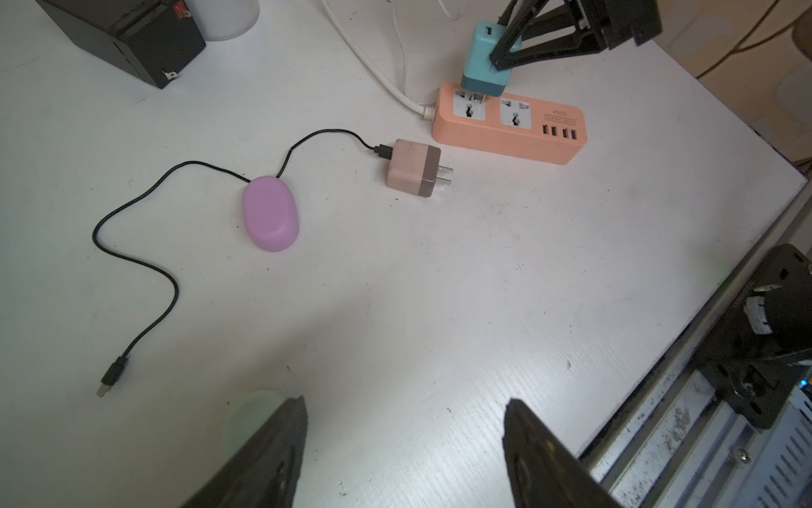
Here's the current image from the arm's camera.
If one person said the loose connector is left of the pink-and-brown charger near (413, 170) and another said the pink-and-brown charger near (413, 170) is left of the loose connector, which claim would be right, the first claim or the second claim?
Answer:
the first claim
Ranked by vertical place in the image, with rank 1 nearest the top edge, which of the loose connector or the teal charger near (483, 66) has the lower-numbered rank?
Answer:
the teal charger
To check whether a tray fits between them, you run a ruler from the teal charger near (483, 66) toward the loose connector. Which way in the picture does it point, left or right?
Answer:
left
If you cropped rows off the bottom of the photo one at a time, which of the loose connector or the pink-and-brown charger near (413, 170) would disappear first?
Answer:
the loose connector
